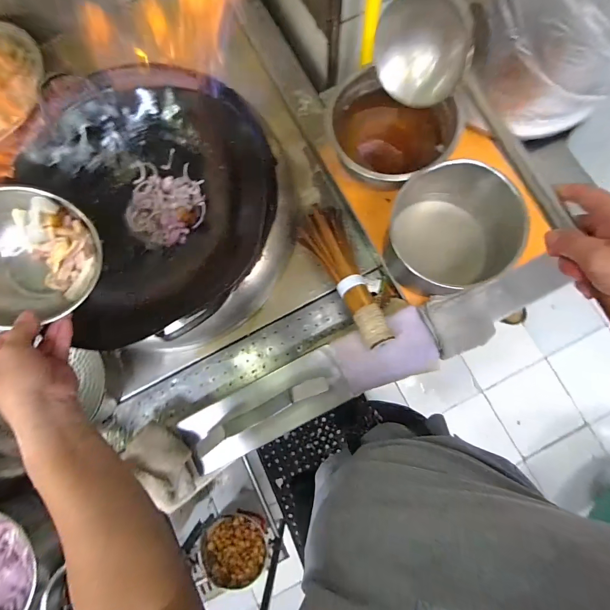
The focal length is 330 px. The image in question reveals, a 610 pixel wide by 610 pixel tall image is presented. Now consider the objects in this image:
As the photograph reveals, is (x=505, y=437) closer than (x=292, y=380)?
No

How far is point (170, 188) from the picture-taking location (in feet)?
1.889

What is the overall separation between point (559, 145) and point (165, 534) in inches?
33.20

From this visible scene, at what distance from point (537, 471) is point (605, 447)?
24.1 cm

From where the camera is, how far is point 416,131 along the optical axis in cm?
57.7

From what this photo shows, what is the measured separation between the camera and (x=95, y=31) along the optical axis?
505 mm

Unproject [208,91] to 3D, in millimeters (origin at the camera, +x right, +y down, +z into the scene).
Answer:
(-151, -336, 515)

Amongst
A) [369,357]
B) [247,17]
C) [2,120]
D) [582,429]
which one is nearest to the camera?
[369,357]

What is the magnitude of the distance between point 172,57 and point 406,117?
1.280ft

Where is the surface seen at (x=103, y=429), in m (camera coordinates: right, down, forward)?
(-0.362, 0.224, 0.589)

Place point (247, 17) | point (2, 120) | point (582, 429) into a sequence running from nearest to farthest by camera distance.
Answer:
point (2, 120), point (247, 17), point (582, 429)

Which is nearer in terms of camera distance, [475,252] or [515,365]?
[475,252]

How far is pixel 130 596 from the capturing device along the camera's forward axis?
297 millimetres

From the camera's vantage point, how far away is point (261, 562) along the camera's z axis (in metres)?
0.978

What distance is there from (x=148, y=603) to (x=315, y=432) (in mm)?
317

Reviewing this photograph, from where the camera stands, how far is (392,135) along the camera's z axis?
59.2 cm

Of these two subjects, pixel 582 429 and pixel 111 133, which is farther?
pixel 582 429

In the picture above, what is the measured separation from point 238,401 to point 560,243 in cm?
49.1

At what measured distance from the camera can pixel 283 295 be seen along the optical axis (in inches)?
24.95

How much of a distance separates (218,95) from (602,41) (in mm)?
500

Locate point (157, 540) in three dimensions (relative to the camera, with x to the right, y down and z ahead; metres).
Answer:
(-0.147, 0.235, 0.326)

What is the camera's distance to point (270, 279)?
599mm

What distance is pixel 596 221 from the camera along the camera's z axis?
28.7cm
